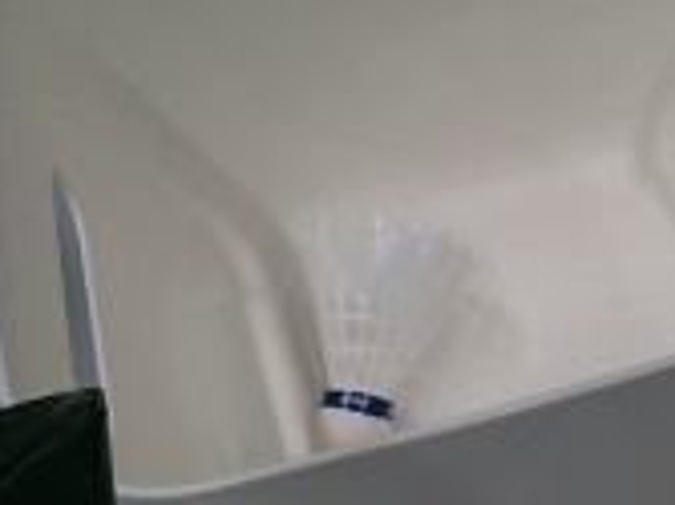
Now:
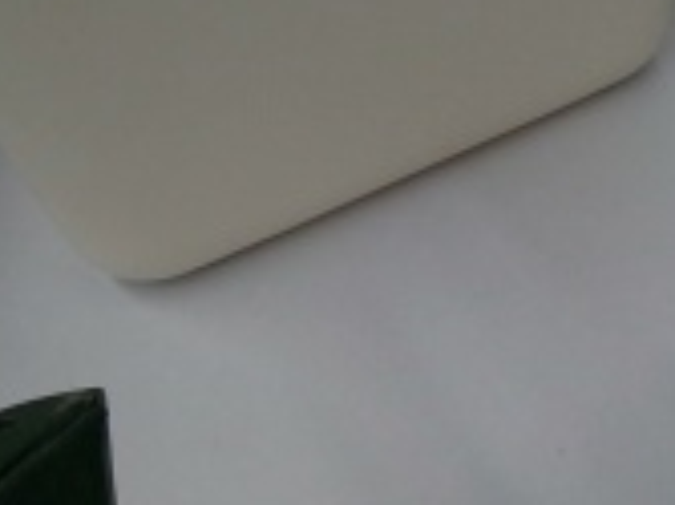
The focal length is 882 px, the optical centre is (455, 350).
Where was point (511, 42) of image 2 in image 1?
out of view
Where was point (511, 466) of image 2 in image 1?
out of view
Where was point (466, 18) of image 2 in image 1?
out of view
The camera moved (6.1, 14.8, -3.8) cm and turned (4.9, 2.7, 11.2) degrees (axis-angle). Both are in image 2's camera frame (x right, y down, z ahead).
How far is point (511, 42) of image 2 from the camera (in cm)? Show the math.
In image 1: out of view, so can't triangulate
Depth ≈ 29.9 cm
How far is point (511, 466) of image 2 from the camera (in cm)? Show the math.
In image 1: out of view, so can't triangulate
Depth ≈ 25.6 cm
